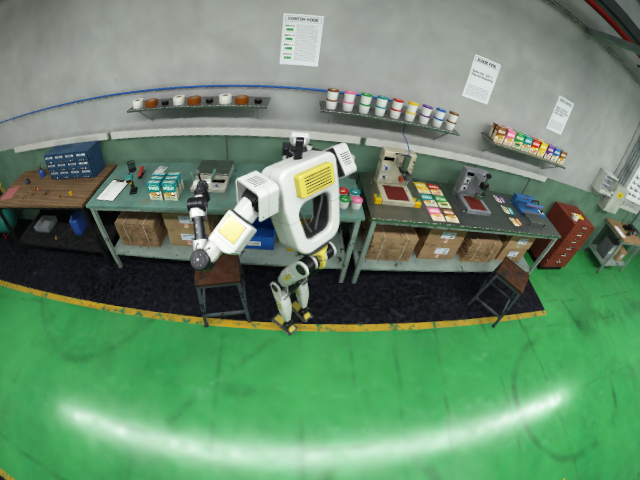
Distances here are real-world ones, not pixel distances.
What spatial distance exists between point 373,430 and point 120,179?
118.48 inches

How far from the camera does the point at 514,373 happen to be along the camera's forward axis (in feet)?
6.979

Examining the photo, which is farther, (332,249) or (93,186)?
(93,186)

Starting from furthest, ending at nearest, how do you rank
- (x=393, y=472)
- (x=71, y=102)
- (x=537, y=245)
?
(x=537, y=245) > (x=71, y=102) > (x=393, y=472)

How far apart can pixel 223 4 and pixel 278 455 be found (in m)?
3.269

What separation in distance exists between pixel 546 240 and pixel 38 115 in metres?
6.498

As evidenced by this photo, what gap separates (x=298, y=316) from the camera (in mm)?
2399

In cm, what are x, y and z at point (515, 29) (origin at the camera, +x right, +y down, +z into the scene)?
(171.2, -184.3, 157.8)

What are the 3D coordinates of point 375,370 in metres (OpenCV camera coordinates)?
(0.453, 1.066, 2.127)

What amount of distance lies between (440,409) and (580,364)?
2166mm

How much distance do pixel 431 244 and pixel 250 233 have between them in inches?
78.37

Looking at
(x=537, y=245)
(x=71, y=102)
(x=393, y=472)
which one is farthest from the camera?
(x=537, y=245)

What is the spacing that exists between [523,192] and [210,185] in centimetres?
343.8

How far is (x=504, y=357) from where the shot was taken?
2259 millimetres

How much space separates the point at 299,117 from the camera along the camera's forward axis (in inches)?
88.67

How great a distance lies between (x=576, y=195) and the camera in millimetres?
2889

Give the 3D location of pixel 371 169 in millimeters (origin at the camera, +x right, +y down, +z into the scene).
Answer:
(495, -678, 2647)

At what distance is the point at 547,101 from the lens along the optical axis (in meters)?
2.025

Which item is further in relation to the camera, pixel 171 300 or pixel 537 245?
pixel 537 245

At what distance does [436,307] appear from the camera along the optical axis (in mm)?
2647

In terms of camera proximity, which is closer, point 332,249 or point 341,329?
point 332,249

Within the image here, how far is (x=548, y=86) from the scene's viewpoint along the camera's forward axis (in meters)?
1.909

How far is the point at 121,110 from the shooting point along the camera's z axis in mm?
1988
